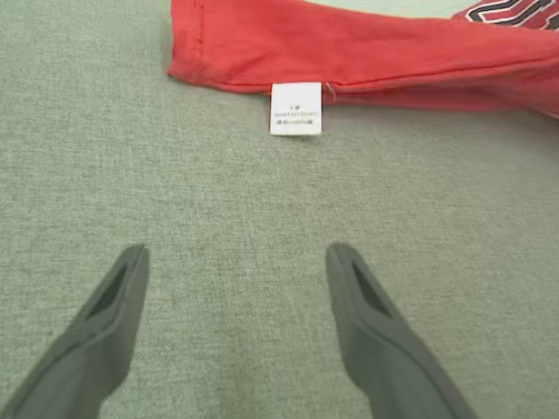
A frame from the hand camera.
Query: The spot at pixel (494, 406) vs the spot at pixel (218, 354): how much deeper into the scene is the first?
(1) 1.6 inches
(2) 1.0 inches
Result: 2
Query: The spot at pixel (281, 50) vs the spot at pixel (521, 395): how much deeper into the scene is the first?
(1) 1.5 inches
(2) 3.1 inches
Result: 2
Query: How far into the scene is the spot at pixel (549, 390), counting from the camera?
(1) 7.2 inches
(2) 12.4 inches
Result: 1
